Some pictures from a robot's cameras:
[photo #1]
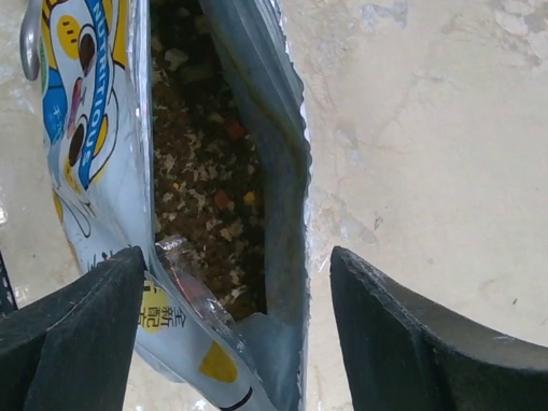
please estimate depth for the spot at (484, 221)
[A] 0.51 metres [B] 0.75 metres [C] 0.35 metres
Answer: [A]
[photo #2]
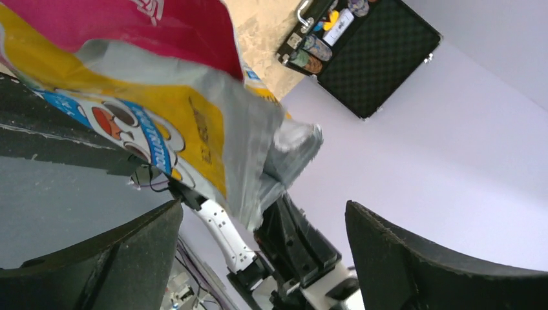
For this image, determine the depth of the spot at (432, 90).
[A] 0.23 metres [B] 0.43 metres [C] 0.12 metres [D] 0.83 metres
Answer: [D]
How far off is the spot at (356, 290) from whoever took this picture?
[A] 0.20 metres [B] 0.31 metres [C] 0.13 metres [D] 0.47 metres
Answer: [B]
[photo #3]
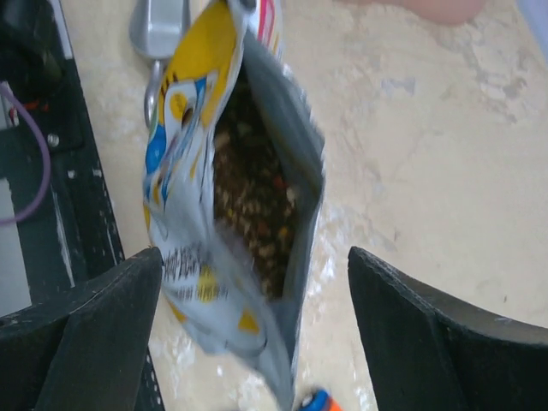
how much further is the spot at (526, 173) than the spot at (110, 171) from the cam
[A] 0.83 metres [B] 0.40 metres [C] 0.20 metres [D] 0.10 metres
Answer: [D]
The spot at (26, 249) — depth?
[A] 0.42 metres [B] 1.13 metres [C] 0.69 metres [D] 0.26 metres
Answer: [A]
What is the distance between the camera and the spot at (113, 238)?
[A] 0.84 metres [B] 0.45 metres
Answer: [B]
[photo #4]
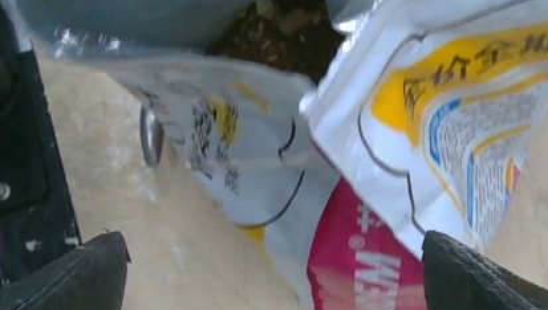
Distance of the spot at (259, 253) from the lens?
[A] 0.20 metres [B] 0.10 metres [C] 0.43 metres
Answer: [C]
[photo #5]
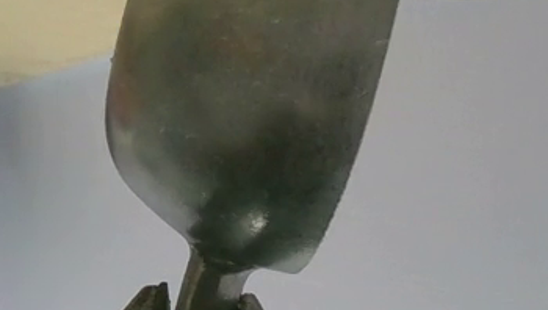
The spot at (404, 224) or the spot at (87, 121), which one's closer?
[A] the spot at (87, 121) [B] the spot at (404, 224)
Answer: [B]
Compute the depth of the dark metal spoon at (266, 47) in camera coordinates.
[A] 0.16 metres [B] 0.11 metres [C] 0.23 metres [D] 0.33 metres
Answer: [B]
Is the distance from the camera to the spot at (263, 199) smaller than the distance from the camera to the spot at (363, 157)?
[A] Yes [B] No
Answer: [A]
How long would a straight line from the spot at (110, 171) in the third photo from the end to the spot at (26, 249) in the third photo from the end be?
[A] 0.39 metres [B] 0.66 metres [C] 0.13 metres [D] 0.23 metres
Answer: [C]
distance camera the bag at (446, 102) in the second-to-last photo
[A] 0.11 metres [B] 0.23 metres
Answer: [B]
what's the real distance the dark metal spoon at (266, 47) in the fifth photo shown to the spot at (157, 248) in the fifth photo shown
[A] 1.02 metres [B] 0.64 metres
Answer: [B]
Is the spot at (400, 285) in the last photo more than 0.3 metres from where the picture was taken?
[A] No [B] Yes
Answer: [B]
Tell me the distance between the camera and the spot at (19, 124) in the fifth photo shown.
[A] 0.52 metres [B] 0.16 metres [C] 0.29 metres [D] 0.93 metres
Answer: [D]
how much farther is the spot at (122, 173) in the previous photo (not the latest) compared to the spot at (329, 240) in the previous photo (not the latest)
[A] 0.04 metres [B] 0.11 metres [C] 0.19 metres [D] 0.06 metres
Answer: [C]
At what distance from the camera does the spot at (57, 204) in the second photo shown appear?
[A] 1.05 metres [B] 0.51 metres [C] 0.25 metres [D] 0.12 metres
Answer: [B]
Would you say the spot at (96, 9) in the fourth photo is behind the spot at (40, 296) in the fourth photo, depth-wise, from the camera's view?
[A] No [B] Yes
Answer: [B]
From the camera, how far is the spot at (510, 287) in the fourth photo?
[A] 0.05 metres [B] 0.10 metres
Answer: [B]
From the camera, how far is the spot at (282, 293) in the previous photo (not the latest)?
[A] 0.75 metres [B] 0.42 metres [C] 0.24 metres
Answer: [B]
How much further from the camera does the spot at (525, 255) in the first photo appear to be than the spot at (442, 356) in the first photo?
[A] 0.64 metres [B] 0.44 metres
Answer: [B]
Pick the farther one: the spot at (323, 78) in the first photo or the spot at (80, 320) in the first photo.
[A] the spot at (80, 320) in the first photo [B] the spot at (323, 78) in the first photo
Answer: [B]
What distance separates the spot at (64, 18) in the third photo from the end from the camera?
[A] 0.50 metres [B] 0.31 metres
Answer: [A]
